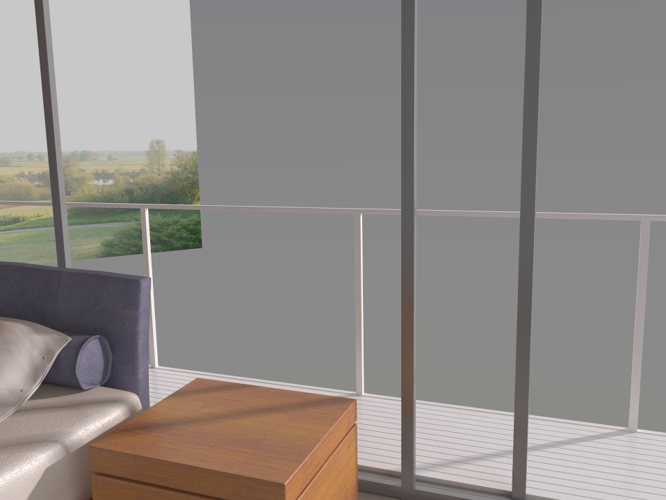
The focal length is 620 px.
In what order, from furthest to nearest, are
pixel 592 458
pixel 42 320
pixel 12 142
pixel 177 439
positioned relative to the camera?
pixel 12 142 > pixel 592 458 > pixel 42 320 > pixel 177 439

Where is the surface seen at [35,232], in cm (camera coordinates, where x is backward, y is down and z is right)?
(-2045, -58, -982)

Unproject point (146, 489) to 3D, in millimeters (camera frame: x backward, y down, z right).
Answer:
(-1733, 670, -521)

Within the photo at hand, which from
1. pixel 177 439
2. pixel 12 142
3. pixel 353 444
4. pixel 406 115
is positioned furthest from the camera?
pixel 12 142

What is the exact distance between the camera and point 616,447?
2.71m

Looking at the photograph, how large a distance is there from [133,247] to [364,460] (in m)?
20.8

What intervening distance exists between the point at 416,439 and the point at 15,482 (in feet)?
5.59

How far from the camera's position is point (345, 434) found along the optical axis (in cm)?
198

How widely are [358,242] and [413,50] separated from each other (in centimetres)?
123

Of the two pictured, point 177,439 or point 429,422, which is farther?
point 429,422

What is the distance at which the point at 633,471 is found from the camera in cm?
252

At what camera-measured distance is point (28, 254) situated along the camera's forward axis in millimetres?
20425

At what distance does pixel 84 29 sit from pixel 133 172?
4884 mm

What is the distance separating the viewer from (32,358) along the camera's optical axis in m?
2.13

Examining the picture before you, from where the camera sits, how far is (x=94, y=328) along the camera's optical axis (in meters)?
2.32

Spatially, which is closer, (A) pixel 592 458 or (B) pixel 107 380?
(B) pixel 107 380

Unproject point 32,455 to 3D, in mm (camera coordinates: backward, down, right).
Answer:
(-1743, 577, -844)

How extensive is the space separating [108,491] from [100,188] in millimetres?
20989

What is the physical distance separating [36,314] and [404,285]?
143 centimetres

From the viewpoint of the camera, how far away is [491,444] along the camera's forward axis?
9.08 ft

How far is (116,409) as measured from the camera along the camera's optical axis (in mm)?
2052

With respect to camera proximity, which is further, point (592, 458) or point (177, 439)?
point (592, 458)

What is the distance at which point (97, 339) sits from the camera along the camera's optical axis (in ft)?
7.31
